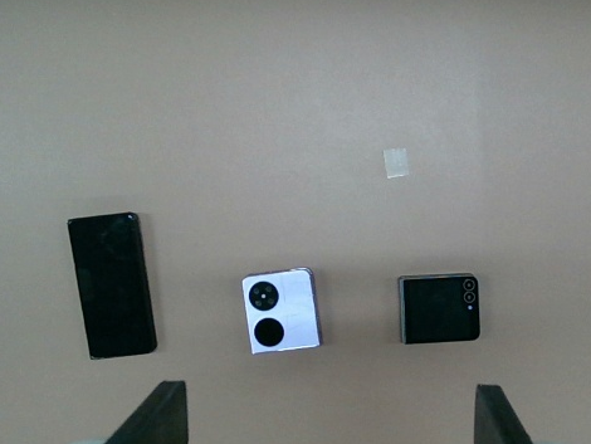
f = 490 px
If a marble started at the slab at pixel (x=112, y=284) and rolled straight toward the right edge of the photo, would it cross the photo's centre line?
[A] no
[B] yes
B
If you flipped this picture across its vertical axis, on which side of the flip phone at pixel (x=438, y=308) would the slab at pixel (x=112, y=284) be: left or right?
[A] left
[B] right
B
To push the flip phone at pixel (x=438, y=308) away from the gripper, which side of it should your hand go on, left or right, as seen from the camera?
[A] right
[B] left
B
